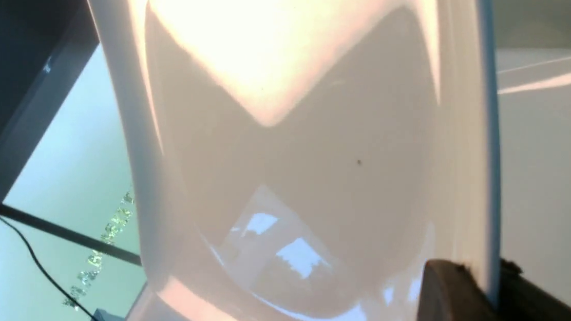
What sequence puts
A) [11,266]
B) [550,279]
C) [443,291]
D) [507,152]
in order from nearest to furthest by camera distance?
1. [443,291]
2. [550,279]
3. [507,152]
4. [11,266]

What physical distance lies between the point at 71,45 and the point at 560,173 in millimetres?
1524

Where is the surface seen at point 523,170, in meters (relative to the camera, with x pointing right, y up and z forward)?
(0.179, -0.008, 0.349)

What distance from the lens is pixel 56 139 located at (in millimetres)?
1494

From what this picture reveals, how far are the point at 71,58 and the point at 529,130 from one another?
1483 millimetres

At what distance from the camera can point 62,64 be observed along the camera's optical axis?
1.505 m

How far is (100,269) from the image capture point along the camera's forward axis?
1.522 m

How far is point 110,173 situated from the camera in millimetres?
1596

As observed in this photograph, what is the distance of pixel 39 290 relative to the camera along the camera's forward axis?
4.844ft

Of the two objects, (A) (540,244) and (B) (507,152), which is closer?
(A) (540,244)

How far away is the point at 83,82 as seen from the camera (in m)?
1.531

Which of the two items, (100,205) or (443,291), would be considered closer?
(443,291)

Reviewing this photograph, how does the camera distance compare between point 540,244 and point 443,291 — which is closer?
point 443,291

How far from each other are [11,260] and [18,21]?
722 mm

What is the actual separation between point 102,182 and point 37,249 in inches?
11.17

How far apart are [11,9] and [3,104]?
0.927 ft

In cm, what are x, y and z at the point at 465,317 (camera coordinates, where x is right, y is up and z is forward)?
(3.0, -2.6, 7.8)

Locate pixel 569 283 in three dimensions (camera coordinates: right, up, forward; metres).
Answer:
(0.177, -0.076, 0.287)

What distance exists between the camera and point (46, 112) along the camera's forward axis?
1.488m

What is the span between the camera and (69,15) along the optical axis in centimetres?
150.9

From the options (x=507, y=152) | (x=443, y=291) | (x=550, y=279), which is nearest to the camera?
(x=443, y=291)

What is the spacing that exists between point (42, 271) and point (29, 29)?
0.750m

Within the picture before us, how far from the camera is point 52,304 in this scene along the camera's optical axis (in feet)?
4.920
